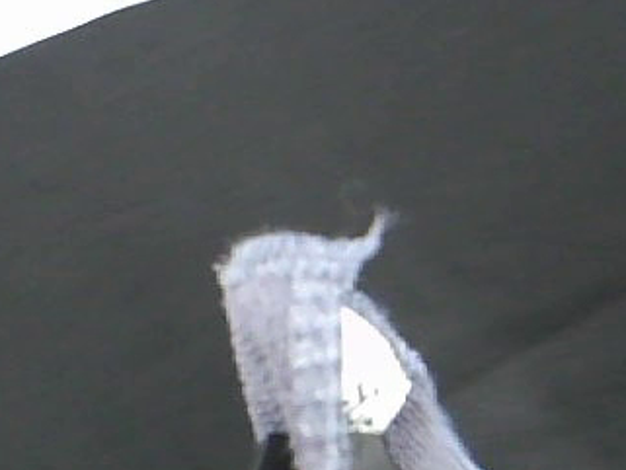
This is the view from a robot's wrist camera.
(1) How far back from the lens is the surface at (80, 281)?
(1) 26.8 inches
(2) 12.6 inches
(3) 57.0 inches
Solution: 1
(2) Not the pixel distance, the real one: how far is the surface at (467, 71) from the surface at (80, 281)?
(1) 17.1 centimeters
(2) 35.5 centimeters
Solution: 2
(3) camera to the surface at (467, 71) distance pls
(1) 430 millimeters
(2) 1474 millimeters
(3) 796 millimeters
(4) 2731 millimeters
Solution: 3
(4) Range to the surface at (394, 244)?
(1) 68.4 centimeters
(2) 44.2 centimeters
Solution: 1
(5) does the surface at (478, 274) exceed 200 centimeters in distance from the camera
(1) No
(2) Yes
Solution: 1
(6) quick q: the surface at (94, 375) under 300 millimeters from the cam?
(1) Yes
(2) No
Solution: 2
